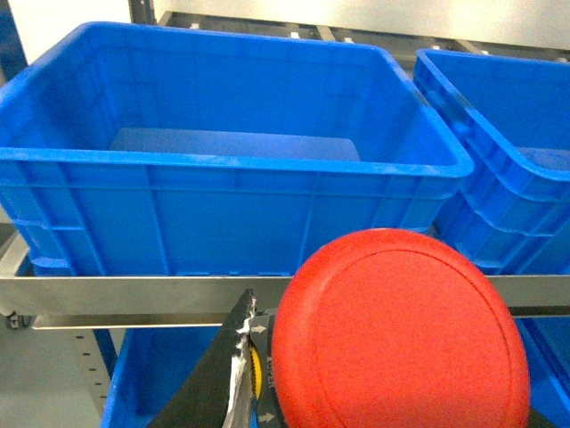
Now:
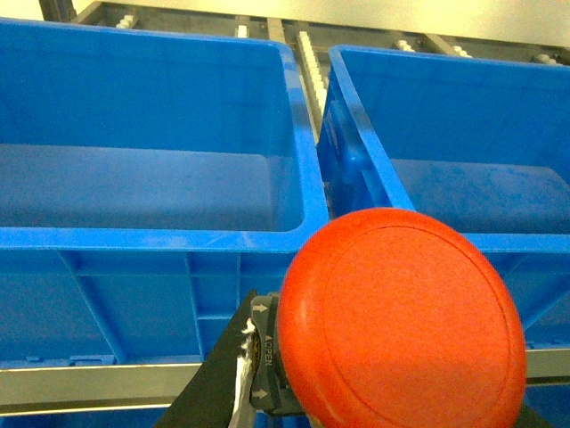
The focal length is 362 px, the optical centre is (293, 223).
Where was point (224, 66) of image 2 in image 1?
[333, 64]
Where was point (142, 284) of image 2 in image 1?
[350, 205]
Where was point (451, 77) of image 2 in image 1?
[508, 74]
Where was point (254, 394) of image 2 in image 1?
on the gripper
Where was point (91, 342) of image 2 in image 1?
[286, 258]
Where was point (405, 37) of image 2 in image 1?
[437, 43]
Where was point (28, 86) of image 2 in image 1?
[176, 80]
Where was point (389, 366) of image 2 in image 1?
on the gripper
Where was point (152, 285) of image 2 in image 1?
[356, 206]
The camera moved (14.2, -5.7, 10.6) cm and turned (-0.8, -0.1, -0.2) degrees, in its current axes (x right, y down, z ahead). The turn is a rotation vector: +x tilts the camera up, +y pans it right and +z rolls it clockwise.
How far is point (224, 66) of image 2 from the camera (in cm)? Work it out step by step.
In image 1: (333, 64)
Lens distortion: small
With the camera's turn undone = (333, 64) rotated by (0.8, 0.1, 0.2) degrees = (334, 58)
Parallax in x = 334 - 224 = 110 px
Pixels from centre = 334 - 293 = 41 px
Depth = (focal length · move right - pixels from centre · move ahead) / parallax = (362 · 14.2 - 41 · 10.6) / 110 = (5140.4 - 434.6) / 110 = 4705.8 / 110 = 42.8 cm
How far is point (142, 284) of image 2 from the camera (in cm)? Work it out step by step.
In image 1: (350, 205)
Lens distortion: small
With the camera's turn undone = (350, 205) rotated by (0.8, 0.1, 0.2) degrees = (351, 200)
Parallax in x = 351 - 142 = 209 px
Pixels from centre = 351 - 293 = 58 px
Depth = (focal length · move right - pixels from centre · move ahead) / parallax = (362 · 14.2 - 58 · 10.6) / 209 = (5140.4 - 614.8) / 209 = 4525.6 / 209 = 21.7 cm
